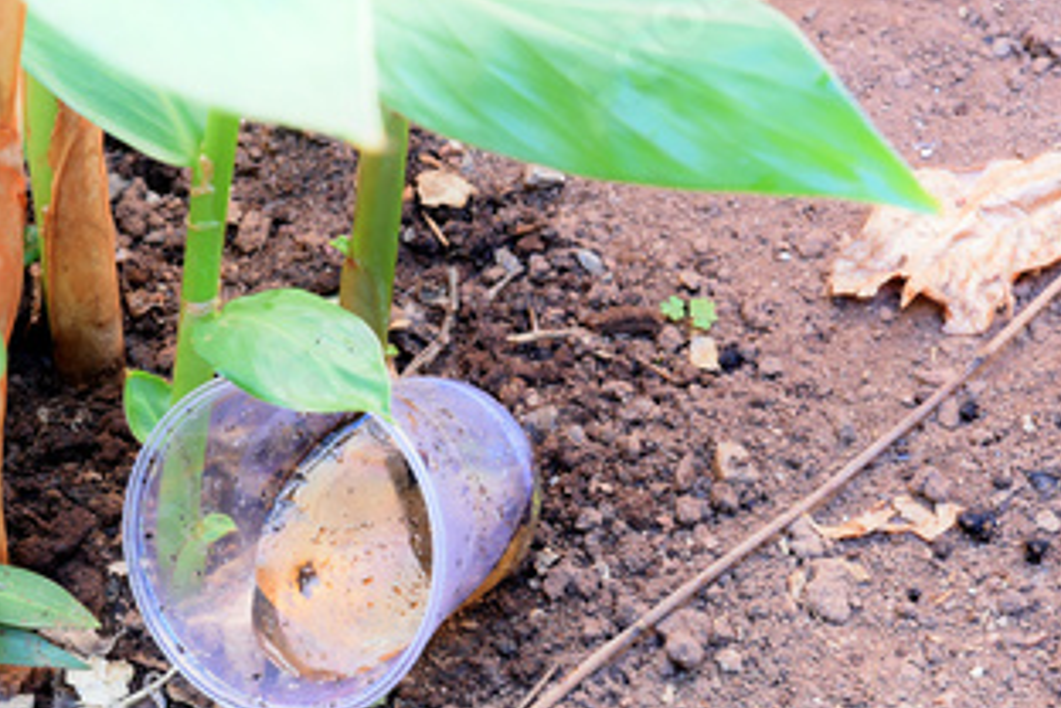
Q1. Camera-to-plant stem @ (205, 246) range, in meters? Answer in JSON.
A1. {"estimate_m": 0.436}

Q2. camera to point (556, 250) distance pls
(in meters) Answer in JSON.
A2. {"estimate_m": 0.584}

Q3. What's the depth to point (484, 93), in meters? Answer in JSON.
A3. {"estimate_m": 0.354}

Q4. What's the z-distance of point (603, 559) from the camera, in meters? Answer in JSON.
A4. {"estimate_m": 0.525}

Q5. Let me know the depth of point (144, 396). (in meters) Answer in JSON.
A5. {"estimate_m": 0.488}

